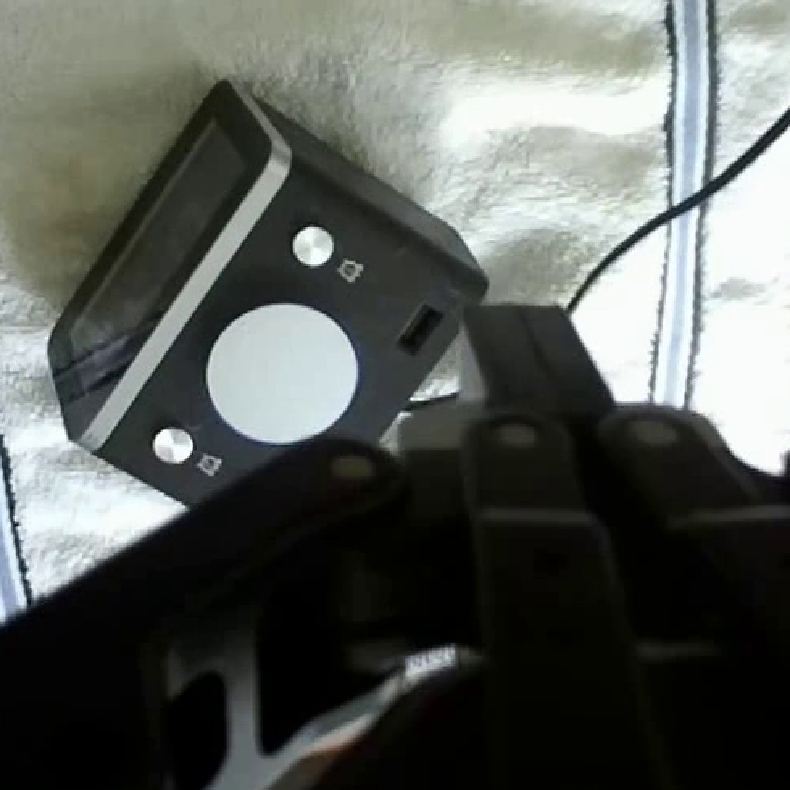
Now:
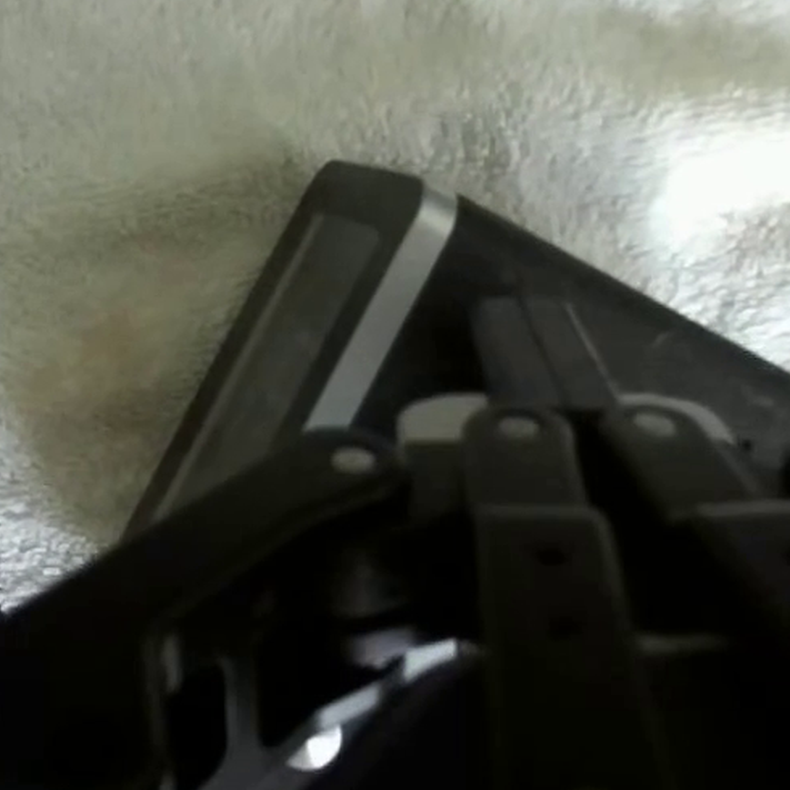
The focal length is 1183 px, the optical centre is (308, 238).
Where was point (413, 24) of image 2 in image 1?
out of view
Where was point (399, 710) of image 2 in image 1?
on the gripper
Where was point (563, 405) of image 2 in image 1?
on the gripper
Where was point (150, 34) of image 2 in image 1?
out of view
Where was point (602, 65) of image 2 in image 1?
[421, 24]
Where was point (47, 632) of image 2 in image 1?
on the gripper
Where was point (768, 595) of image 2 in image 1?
on the gripper
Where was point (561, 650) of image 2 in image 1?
on the gripper
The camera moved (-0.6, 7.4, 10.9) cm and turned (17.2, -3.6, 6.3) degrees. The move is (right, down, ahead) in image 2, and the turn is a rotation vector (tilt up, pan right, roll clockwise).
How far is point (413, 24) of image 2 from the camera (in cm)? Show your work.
Match in image 1: out of view, so can't triangulate
Depth ≈ 24.0 cm
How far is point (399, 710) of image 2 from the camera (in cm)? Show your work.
Match in image 1: it moves with the camera, so can't triangulate
Depth ≈ 9.1 cm
